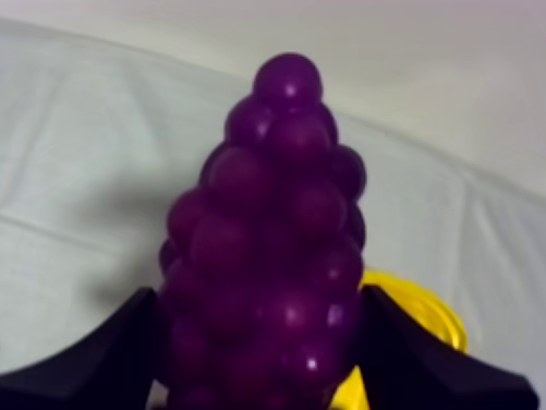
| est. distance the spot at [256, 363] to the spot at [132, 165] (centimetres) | 29.6 |
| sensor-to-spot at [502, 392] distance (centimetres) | 6.3 |
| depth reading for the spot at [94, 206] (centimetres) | 34.2 |
